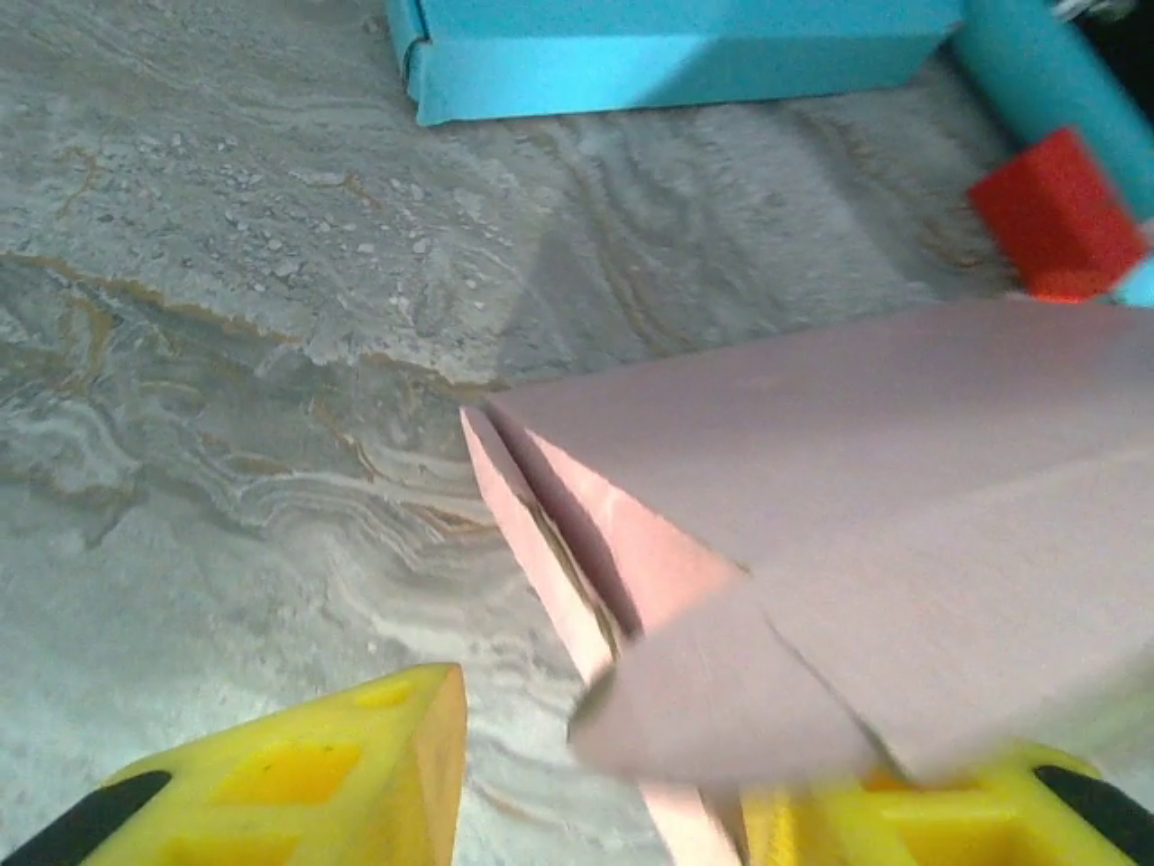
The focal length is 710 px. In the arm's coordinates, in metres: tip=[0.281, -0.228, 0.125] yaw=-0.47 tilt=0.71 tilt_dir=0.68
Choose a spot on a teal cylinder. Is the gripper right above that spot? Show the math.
Teal cylinder: pixel (1066, 91)
Going straight down, the gripper lands at: (463, 633)
Gap right in the picture ≈ 0.216 m
Gap up in the picture ≈ 0.195 m
Picture right, in the arm's axes = (cos(yaw), sin(yaw)) = (cos(-0.47), sin(-0.47)) = (0.892, -0.453)
Picture up, in the arm's axes = (-sin(yaw), cos(yaw)) = (0.453, 0.892)
Move = gap right × picture right + gap up × picture up = 0.216 × (0.892, -0.453) + 0.195 × (0.453, 0.892) = (0.281, 0.076) m
Target = tip + move = (0.281, -0.228) + (0.281, 0.076) = (0.562, -0.152) m
Length of the move = √(0.281² + 0.076²) = 0.291 m
Lined up (within 0.02 m)? 0.291 ≥ 0.02, so no
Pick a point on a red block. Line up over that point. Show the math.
Red block: pixel (1059, 213)
Going straight down, the gripper lands at: (463, 633)
Gap right in the picture ≈ 0.209 m
Gap up in the picture ≈ 0.145 m
Picture right, in the arm's axes = (cos(yaw), sin(yaw)) = (cos(-0.47), sin(-0.47)) = (0.892, -0.453)
Picture up, in the arm's axes = (-sin(yaw), cos(yaw)) = (0.453, 0.892)
Move = gap right × picture right + gap up × picture up = 0.209 × (0.892, -0.453) + 0.145 × (0.453, 0.892) = (0.252, 0.035) m
Target = tip + move = (0.281, -0.228) + (0.252, 0.035) = (0.533, -0.193) m
Length of the move = √(0.252² + 0.035²) = 0.254 m
Lined up to begin with (within 0.02 m)? 0.254 ≥ 0.02, so no
